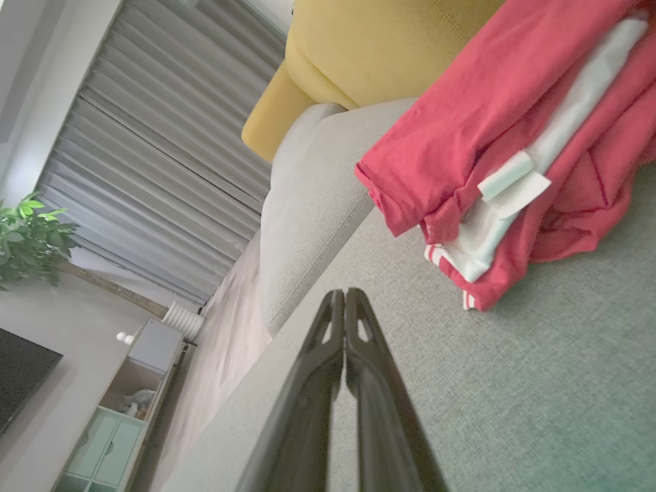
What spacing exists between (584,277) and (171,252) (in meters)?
4.09

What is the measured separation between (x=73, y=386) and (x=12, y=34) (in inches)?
102.45

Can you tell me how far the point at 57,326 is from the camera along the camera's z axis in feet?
8.89

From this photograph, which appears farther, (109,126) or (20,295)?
(109,126)

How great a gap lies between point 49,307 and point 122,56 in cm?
227.5

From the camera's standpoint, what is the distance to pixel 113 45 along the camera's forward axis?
3103 mm

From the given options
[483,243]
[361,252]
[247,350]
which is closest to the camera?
[483,243]

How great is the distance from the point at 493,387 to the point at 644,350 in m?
0.06

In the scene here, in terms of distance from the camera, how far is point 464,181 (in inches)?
6.87

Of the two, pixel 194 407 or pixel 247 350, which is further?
pixel 194 407

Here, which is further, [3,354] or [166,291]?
[166,291]

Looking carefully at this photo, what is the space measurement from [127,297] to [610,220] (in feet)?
12.15

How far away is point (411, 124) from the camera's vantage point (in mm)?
221

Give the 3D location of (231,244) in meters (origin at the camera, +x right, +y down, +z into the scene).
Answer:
(-1.079, -0.013, 3.834)

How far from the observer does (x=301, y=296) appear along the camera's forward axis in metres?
0.62

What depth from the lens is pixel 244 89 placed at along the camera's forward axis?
3343 mm

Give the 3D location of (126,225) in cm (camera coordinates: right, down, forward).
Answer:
(-212.0, -20.7, 363.5)

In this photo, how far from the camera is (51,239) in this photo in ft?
9.29

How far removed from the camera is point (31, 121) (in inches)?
125.07

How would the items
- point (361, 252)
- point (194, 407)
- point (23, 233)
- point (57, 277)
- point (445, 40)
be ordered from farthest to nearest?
point (57, 277) > point (23, 233) > point (194, 407) > point (445, 40) > point (361, 252)

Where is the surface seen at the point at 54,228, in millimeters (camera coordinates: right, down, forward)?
(-2281, -143, 2867)

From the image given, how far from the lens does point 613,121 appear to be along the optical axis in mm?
140

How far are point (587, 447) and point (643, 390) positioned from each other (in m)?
0.03
